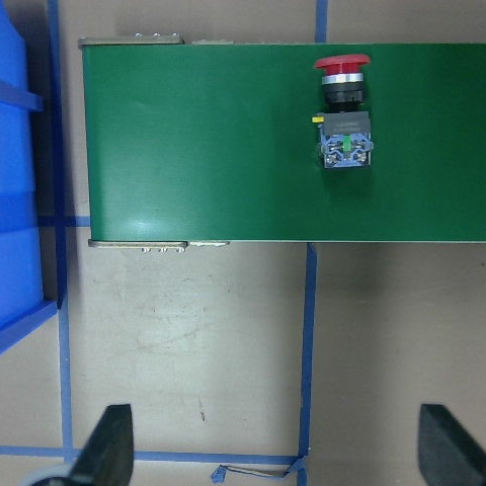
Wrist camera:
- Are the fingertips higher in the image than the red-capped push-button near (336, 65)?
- no
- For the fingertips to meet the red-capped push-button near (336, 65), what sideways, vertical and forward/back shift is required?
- 53 mm right, 166 mm up and 200 mm forward
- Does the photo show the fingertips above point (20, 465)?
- yes
